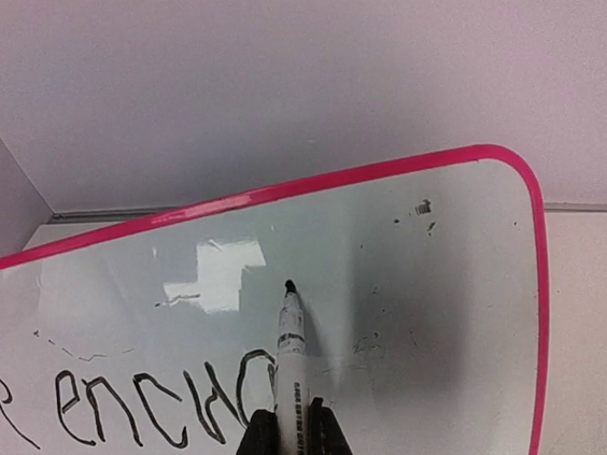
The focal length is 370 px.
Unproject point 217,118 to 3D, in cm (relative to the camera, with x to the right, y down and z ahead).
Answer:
(-11.4, -14.6, 47.4)

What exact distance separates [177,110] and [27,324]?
393mm

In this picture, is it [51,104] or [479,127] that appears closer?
[479,127]

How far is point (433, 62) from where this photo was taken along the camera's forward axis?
14.30 inches

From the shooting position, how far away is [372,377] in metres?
0.134

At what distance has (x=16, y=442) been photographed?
0.156 m

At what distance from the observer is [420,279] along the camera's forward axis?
129mm

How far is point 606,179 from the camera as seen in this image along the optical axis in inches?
15.56

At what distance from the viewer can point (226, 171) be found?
54.3 centimetres

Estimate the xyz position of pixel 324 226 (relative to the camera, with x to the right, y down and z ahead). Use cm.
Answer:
(0.7, 0.0, 12.8)

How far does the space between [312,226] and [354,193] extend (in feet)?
0.061

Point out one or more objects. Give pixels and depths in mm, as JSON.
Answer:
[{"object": "marker", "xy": [293, 346], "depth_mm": 105}]

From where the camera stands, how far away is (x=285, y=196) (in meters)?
0.128

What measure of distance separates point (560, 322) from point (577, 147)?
227mm

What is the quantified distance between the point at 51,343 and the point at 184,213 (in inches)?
3.87

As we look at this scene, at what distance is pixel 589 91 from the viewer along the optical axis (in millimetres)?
326

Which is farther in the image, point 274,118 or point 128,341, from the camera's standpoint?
point 274,118

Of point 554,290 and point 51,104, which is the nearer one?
point 554,290
